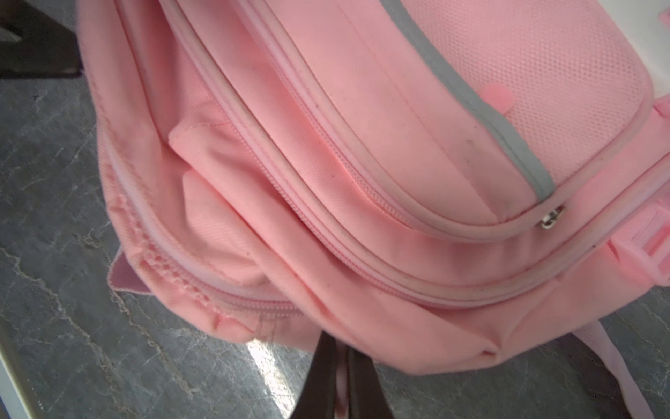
The spot at pixel (480, 181) is at a depth of 102 millimeters.
The spot at pixel (531, 369) appears at a camera distance of 154 millimeters.
Of the spot at pixel (329, 346) and the spot at pixel (471, 88), the one sitting further away is the spot at pixel (471, 88).
